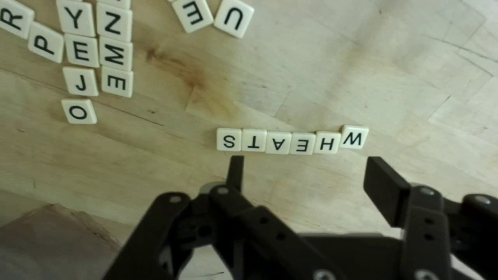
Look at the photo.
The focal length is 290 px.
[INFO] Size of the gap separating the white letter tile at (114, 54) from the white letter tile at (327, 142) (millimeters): 137
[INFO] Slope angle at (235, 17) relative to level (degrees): 7
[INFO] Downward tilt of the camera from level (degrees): 56
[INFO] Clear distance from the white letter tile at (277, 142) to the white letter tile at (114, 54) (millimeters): 103
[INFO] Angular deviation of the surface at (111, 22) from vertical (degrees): 89
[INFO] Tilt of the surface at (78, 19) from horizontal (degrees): 1
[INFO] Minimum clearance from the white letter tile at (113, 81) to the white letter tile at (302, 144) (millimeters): 117
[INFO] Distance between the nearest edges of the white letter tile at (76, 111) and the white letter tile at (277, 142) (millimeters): 123
